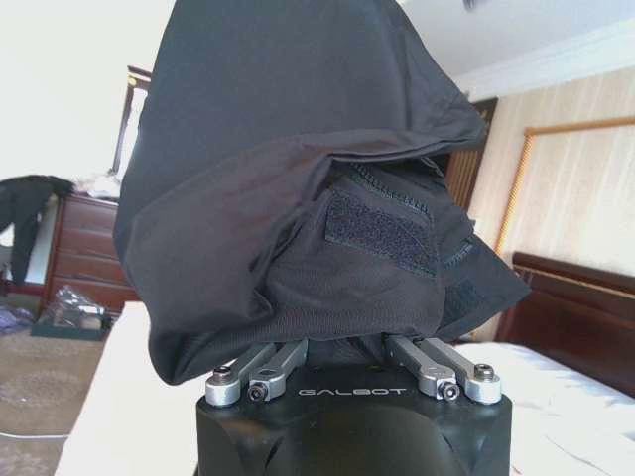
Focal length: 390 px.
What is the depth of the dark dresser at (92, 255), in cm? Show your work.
True span: about 68.2 cm
Endpoints: (90, 296), (95, 199)
Span in the image = sqrt((95 - 90)^2 + (296 - 199)^2) = 97 px
Depth = focal length * true span / span in the image = 390 * 68.2 / 97 = 274.2 cm
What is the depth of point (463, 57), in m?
2.897
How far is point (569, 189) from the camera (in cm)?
220.7
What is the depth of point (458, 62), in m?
3.011
